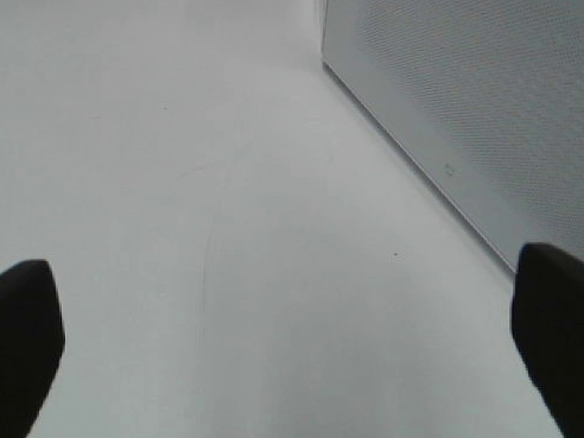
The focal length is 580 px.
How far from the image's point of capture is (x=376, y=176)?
478 mm

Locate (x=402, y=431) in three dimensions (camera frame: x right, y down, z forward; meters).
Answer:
(0.066, 0.125, 0.362)

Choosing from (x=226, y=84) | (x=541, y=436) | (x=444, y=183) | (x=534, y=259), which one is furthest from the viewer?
(x=226, y=84)

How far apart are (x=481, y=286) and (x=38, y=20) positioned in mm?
492

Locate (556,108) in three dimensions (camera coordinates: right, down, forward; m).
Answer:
(0.147, -0.062, 0.326)

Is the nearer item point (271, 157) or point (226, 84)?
point (271, 157)

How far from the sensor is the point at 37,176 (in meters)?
0.466

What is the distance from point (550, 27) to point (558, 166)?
0.081 m

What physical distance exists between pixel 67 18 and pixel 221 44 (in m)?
0.165

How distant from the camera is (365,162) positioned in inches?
19.13

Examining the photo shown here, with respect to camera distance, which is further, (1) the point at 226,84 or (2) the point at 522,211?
(1) the point at 226,84

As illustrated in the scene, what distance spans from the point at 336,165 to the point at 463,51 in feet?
0.483

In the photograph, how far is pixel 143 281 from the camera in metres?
0.413

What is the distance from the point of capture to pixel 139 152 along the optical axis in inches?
19.05

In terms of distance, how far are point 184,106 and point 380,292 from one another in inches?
9.55

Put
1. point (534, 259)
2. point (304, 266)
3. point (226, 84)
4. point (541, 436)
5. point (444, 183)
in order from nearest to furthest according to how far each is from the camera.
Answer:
point (534, 259) → point (541, 436) → point (304, 266) → point (444, 183) → point (226, 84)

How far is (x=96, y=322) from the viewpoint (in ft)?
1.297

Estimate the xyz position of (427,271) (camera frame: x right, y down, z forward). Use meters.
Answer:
(0.098, 0.037, 0.427)

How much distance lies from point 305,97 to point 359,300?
8.19 inches

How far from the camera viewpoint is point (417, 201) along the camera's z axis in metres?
0.464

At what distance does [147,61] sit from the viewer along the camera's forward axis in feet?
1.815

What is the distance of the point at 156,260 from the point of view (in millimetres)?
424

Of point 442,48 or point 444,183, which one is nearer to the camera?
point 442,48
